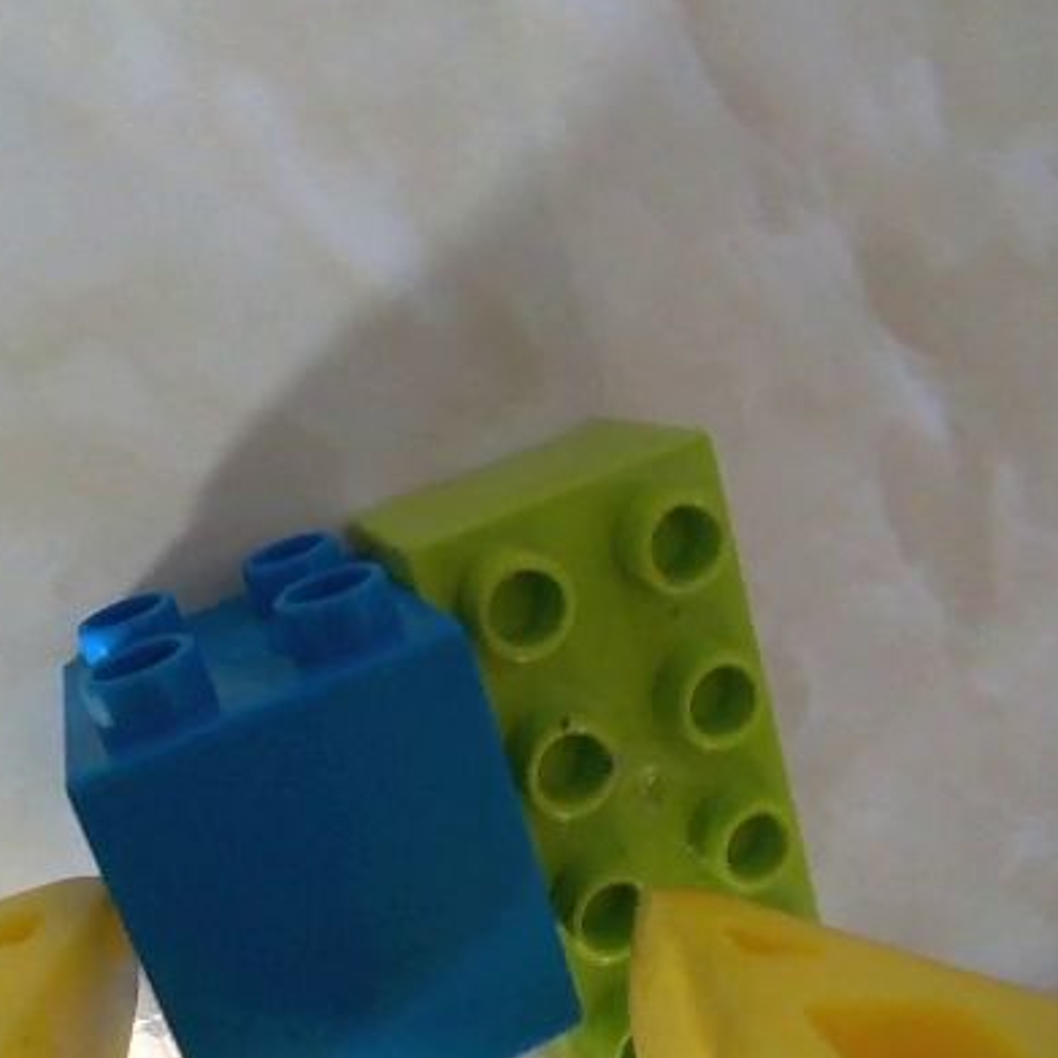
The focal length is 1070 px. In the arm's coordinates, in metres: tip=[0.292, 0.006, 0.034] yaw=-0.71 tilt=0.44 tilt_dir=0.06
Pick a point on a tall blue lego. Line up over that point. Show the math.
Tall blue lego: at (312, 851)
Where the gripper would land: (383, 935)
Offset right in the picture ≈ -0.009 m
Offset up in the picture ≈ 0.013 m
Picture right, in the arm's axes = (cos(yaw), sin(yaw)) = (cos(-0.71), sin(-0.71)) = (0.758, -0.652)
Picture up, in the arm's axes = (-sin(yaw), cos(yaw)) = (0.652, 0.758)
Move = offset right · picture right + offset up · picture up = -0.009 · (0.758, -0.652) + 0.013 · (0.652, 0.758) = (0.002, 0.016) m
Target = tip + move = (0.292, 0.006) + (0.002, 0.016) = (0.294, 0.022) m
Distance to move = √(0.002² + 0.016²) = 0.016 m
Lined up to begin with (within 0.02 m)? 0.016 < 0.02, so yes
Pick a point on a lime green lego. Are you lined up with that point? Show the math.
Lime green lego: at (650, 702)
Where the gripper would land: (383, 935)
Offset right in the picture ≈ 0.027 m
Offset up in the picture ≈ 0.019 m
Picture right, in the arm's axes = (cos(yaw), sin(yaw)) = (cos(-0.71), sin(-0.71)) = (0.758, -0.652)
Picture up, in the arm's axes = (-sin(yaw), cos(yaw)) = (0.652, 0.758)
Move = offset right · picture right + offset up · picture up = 0.027 · (0.758, -0.652) + 0.019 · (0.652, 0.758) = (0.033, -0.003) m
Target = tip + move = (0.292, 0.006) + (0.033, -0.003) = (0.325, 0.003) m
Distance to move = √(0.033² + (-0.003)²) = 0.033 m
Lined up (within 0.02 m)? 0.033 ≥ 0.02, so no
